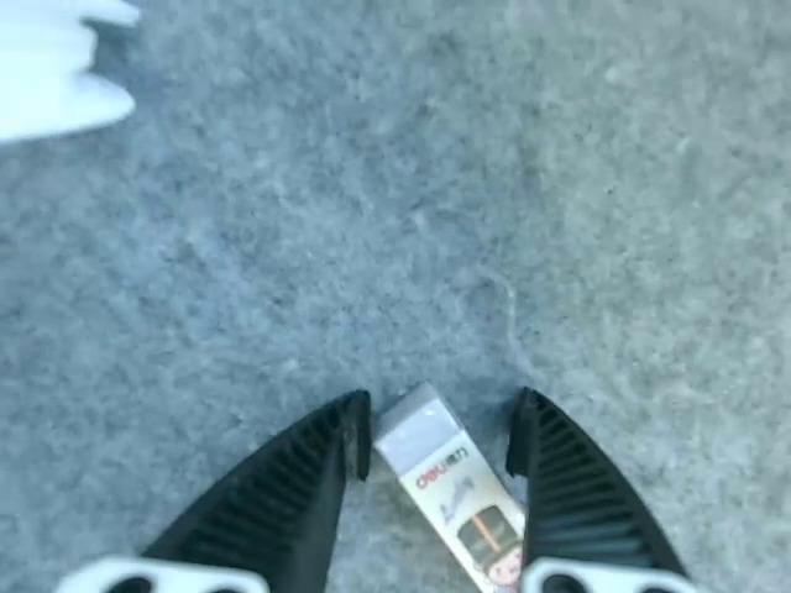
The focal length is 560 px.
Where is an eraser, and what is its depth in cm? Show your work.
Location: (451, 494)
Edge pixels: (426, 520), (493, 470)
Apparent size = √((493 − 426)² + (520 − 470)²) = 84 px
Actual size ≈ 1.6 cm
Depth = focal length × actual size / apparent size = 560 × 1.6 / 84 = 10.7 cm
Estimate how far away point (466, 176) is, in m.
0.12
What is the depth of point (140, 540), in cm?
11.6
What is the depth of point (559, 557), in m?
0.08
